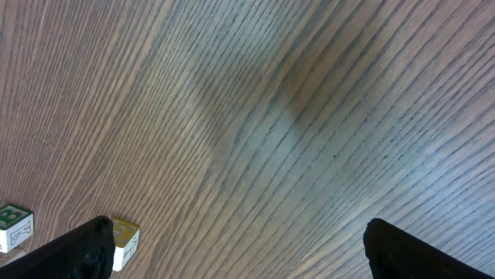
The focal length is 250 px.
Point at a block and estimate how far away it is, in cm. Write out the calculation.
Pixel: (16, 216)
Edges: (17, 206), (17, 245)
Size in pixels = 245 - 206 = 39 px
Actual size ≈ 3.9 cm
Distance from the camera = focal length × actual size / size in pixels = 250 × 3.9 / 39 = 25.0 cm
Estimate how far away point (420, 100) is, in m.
0.171
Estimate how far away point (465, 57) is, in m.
0.158
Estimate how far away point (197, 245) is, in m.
0.246
